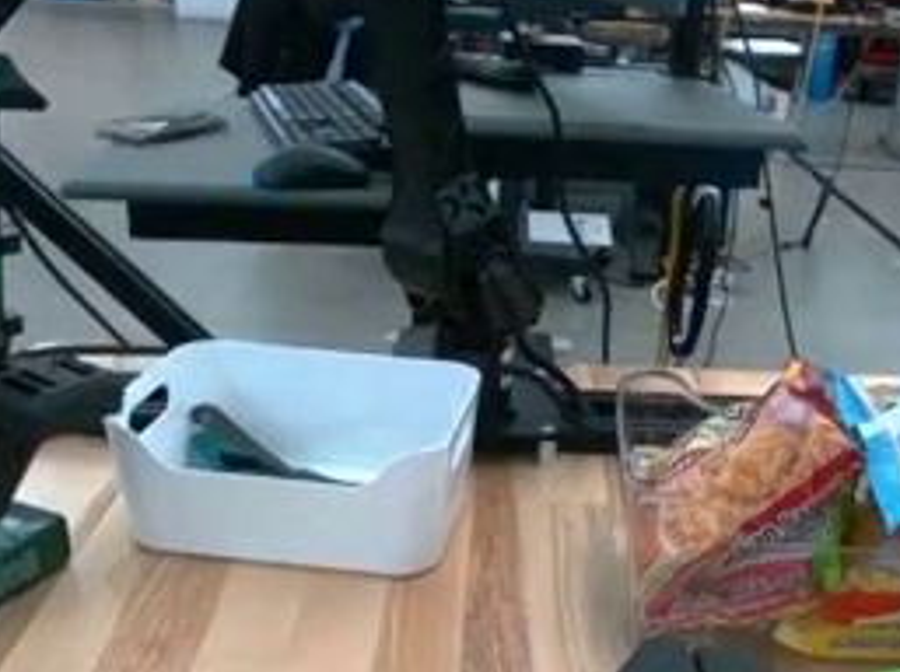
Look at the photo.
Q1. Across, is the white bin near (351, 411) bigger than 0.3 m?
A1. No

